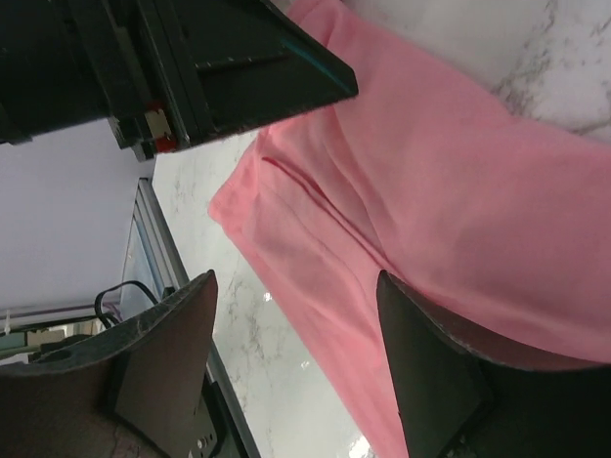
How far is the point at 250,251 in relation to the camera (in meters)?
0.286

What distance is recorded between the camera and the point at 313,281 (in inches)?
8.60

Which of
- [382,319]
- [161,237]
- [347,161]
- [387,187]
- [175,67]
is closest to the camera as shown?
[175,67]

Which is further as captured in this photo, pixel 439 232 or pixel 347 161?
pixel 347 161

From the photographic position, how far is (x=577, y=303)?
0.118 metres

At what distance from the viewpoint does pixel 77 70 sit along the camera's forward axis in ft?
0.443

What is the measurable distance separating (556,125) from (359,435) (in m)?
0.187

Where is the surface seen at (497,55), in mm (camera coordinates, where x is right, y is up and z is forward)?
(76, 69, 150)

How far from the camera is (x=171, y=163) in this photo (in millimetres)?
480

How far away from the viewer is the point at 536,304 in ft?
0.421

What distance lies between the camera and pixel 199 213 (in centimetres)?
40.8

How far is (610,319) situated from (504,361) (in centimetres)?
7.0

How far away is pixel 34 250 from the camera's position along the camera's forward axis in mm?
600

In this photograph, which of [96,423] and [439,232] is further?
[439,232]

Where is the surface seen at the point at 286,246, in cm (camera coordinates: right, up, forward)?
(-1.2, -1.1, 24.2)

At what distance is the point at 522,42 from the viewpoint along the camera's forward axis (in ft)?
0.468

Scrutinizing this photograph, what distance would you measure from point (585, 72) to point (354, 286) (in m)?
0.127

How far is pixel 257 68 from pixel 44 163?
510 millimetres

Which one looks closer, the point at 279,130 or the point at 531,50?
the point at 531,50

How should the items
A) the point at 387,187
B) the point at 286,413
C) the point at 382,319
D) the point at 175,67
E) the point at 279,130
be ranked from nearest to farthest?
1. the point at 175,67
2. the point at 382,319
3. the point at 387,187
4. the point at 279,130
5. the point at 286,413

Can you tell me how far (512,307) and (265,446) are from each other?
25.4 centimetres

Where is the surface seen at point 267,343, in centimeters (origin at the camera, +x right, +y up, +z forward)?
(-3.0, -9.0, 30.2)

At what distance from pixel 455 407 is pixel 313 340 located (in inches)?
6.49
